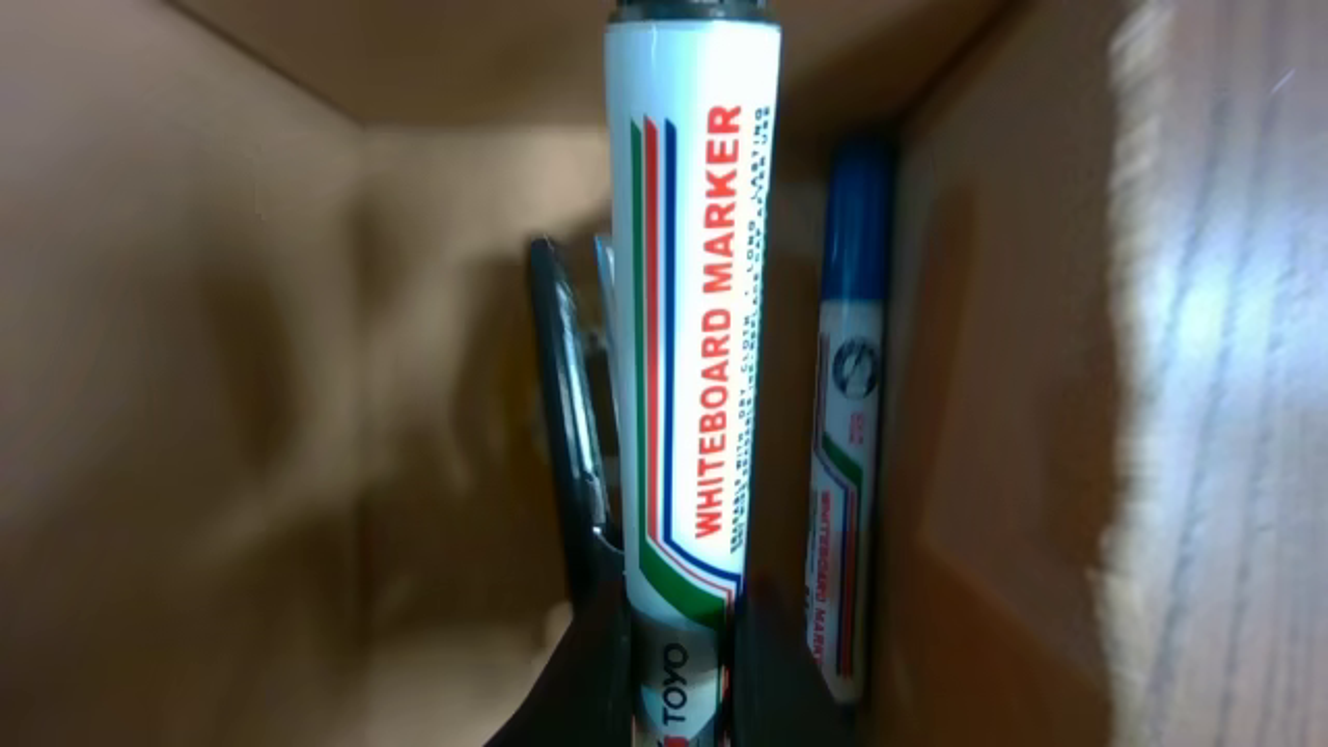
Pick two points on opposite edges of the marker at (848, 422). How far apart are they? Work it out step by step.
True size: about 1.5 cm
Opposite edges: (813, 420), (879, 424)
Size in pixels = sqrt((879 - 813)^2 + (424 - 420)^2) = 66 px
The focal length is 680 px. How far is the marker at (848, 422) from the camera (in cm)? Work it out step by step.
Depth = focal length * true size / size in pixels = 680 * 1.5 / 66 = 15.5 cm
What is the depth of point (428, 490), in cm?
17.3
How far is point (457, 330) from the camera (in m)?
0.171
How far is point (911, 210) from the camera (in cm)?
14.3
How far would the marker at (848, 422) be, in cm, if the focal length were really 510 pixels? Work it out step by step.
Depth = focal length * true size / size in pixels = 510 * 1.5 / 66 = 11.6 cm
